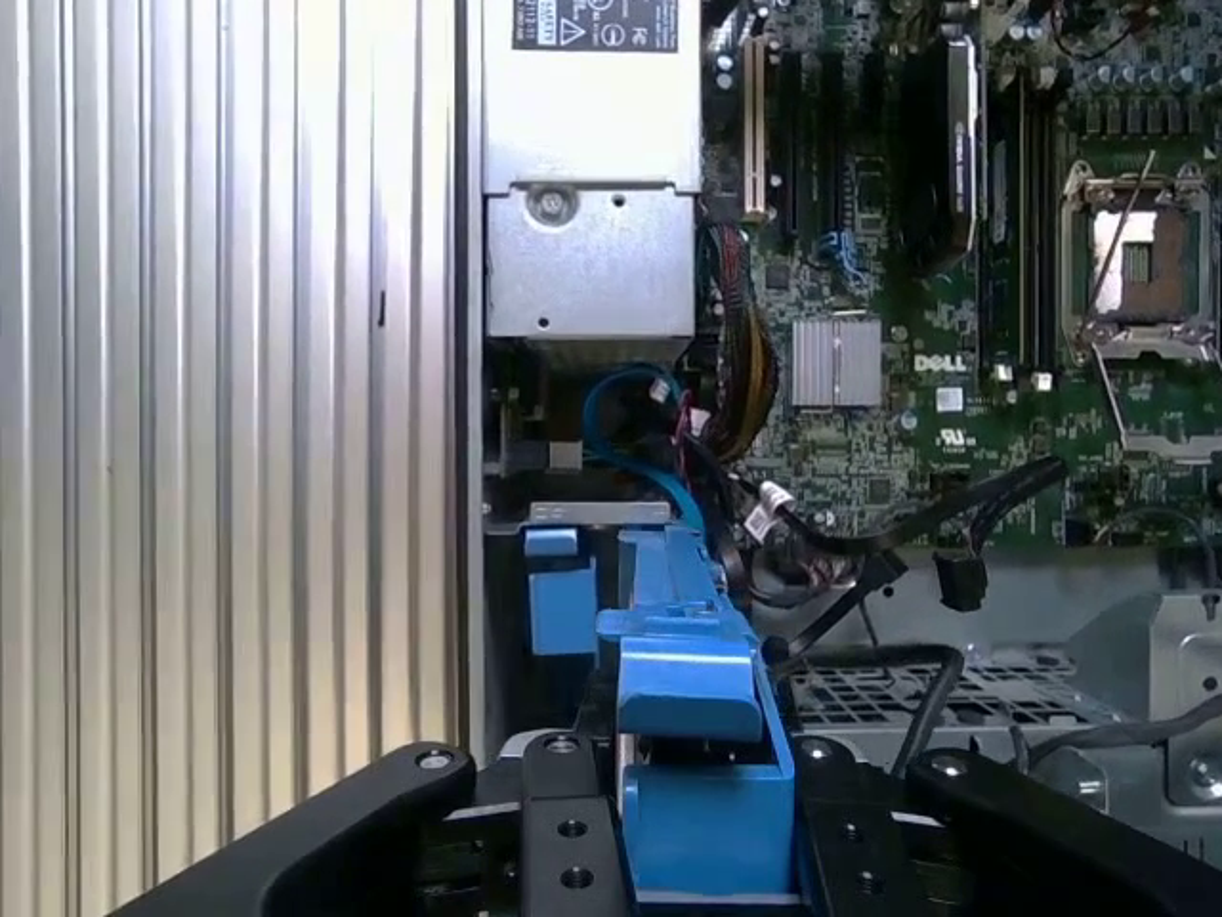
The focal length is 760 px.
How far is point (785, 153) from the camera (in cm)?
36.7
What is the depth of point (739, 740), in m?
0.110
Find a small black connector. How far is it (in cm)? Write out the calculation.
Pixel: (961, 572)
Edge pixels: (960, 554), (960, 610)
Size in the image = 610 - 554 = 56 px
Real size ~ 1.4 cm
Distance from the camera = focal length * real size / size in the image = 760 * 1.4 / 56 = 19.0 cm
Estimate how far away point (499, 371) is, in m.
0.252
